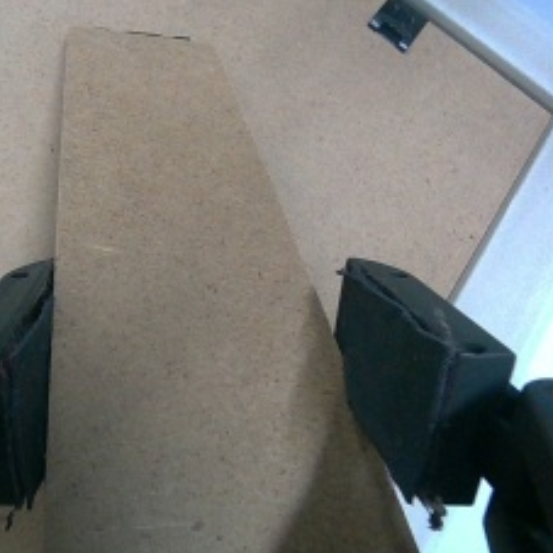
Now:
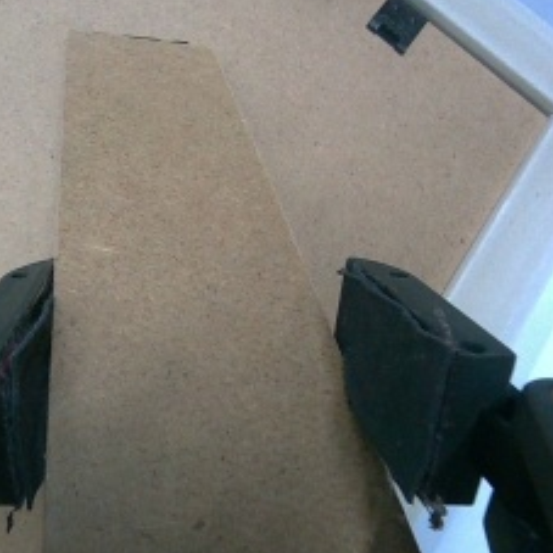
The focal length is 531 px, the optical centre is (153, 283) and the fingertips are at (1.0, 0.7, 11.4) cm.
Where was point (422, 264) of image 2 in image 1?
[432, 259]
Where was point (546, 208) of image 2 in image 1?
out of view
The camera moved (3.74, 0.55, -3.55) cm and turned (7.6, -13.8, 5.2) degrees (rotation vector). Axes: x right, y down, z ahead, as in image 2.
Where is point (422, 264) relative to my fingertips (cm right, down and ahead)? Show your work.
In image 1: (432, 259)
Lens distortion: small
Corrected for the turn = (432, 259) rotated by (-7.6, 13.8, -5.2) degrees = (622, 296)
Disparity in x = 622 - 422 = 200 px
Pixels from centre = 622 - 153 = 469 px
Depth = (focal length × move right - pixels from centre × move ahead) / disparity = (531 × 3.74 - 469 × (-3.55)) / 200 = (1985.94 - (-1664.95)) / 200 = 3650.89 / 200 = 18.3 cm
Right of the camera = (x - centre x) × depth / focal length = (422 - 153) × 18.3 / 531 = 9.3 cm
Down from the camera = (y - centre y) × depth / focal length = (264 - 283) × 18.3 / 531 = -0.7 cm
Offset = (right, down, depth) - fingertips = (9.3, -0.7, 18.3) - (1.0, 0.7, 11.4) = (8.3, -1.4, 6.9) cm
Between the fingers? no
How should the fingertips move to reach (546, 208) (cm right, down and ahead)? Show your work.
In image 1: out of view, so can't triangulate
Depth ≈ 17.4 cm
Right of the camera = (x - centre x) × depth / focal length = (546 - 153) × 17.4 / 531 = 12.9 cm
Down from the camera = (y - centre y) × depth / focal length = (208 - 283) × 17.4 / 531 = -2.5 cm
Offset = (right, down, depth) - fingertips = (12.9, -2.5, 17.4) - (1.0, 0.7, 11.4) = (11.9, -3.2, 6.0) cm
Between the fingers? no
